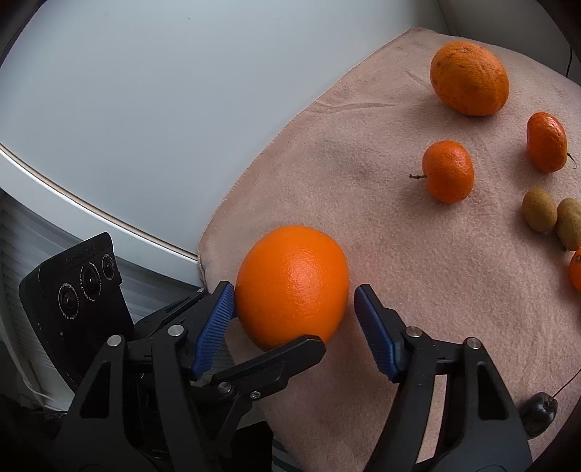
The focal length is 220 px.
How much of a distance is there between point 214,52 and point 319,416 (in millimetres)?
301

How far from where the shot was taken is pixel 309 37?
17.7cm

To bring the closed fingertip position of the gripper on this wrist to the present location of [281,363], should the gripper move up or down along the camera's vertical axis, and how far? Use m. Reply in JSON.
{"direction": "down", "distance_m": 0.022}

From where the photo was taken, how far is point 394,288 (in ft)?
0.38

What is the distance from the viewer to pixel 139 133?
0.16 meters

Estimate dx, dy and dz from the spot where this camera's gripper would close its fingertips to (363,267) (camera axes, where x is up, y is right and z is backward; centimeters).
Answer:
(1.3, 4.3, -0.4)

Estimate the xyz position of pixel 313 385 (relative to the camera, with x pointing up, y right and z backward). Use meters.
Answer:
(-0.100, 0.014, -0.117)

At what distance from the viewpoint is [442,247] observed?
10.8 cm

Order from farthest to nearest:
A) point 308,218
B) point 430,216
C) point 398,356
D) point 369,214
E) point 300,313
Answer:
point 308,218
point 369,214
point 430,216
point 300,313
point 398,356

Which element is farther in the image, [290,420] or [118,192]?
[118,192]

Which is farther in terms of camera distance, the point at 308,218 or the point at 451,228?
the point at 308,218

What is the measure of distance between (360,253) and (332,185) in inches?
2.66

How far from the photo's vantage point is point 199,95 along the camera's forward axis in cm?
17.1

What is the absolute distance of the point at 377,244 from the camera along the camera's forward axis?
134 millimetres

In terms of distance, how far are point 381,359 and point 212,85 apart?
0.24 m

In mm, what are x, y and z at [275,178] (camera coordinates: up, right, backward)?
(51, -17, -220)

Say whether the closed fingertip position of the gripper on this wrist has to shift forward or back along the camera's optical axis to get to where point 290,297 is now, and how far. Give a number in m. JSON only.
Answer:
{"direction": "back", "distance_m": 0.031}

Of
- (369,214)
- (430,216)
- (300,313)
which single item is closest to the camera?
(300,313)

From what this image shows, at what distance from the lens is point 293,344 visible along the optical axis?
0.290ft

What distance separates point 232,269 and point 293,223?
76mm

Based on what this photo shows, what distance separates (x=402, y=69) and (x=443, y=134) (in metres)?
0.12

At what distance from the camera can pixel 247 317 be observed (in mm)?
105

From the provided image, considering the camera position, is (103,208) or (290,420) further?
(103,208)

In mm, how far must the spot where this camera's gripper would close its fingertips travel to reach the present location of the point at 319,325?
34

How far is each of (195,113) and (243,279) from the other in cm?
16.8

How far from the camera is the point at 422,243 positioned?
4.58 inches

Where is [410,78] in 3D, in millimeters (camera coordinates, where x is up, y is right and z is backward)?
(161, 126, -173)
